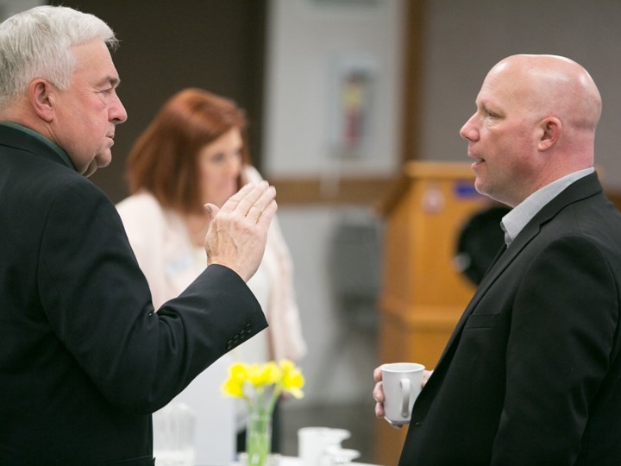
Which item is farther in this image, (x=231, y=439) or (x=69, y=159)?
(x=231, y=439)

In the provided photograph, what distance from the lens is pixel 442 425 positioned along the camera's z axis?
3.57 m

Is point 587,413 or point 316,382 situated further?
point 316,382

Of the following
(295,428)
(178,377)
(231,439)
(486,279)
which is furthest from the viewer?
(295,428)

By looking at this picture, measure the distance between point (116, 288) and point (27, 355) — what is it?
202mm

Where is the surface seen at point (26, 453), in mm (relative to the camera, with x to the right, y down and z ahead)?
(-459, 356, 3158)

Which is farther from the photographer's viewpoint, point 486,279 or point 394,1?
point 394,1

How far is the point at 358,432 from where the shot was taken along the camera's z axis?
1186cm

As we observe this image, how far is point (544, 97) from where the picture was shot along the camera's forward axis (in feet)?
11.8

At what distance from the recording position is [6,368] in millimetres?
3145

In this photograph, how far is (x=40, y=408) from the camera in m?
3.13

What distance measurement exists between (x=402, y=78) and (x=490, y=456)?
10474mm

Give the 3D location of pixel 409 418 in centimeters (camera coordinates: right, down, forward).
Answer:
(20, 37, 387)

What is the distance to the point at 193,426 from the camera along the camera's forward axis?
4.83m

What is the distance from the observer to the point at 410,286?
983cm

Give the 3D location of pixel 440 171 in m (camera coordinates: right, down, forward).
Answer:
(0.65, -0.31, 9.75)

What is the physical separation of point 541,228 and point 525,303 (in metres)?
0.28

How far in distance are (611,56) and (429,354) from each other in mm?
2752

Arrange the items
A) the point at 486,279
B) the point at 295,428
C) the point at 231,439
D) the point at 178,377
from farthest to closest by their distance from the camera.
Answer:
the point at 295,428 > the point at 231,439 > the point at 486,279 > the point at 178,377

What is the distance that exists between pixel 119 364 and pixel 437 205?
687 cm

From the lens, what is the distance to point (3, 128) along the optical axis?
3.31m

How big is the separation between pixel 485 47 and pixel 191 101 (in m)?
6.83

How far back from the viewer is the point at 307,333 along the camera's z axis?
43.9 feet
